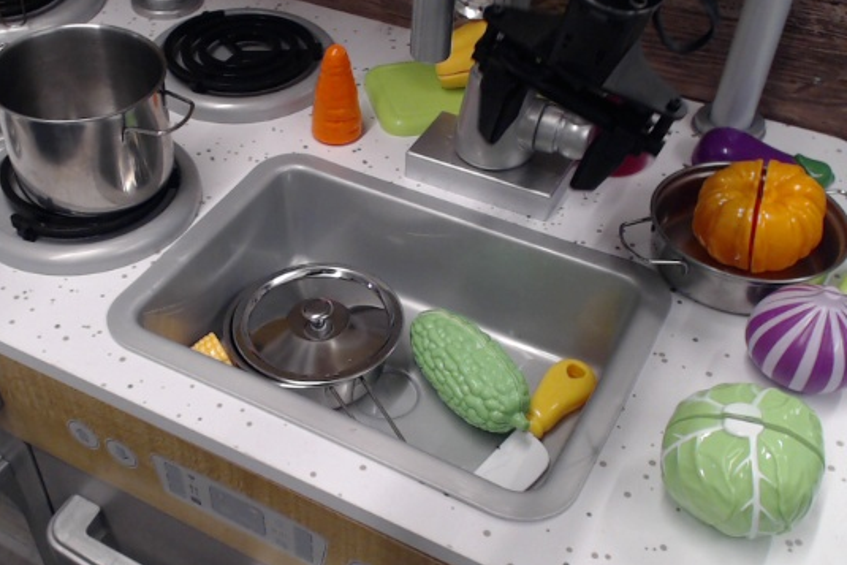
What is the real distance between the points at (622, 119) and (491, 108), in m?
0.065
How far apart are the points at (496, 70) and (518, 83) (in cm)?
1.3
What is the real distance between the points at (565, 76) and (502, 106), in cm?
4.1
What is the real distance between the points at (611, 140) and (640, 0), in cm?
7.0
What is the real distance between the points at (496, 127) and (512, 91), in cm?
2.2
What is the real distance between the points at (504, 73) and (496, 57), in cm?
0.9
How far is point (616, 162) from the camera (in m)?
0.454
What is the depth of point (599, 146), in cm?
45.3
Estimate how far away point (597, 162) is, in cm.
46.1
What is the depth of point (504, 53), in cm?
45.6
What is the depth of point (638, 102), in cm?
43.1
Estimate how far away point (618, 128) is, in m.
0.441
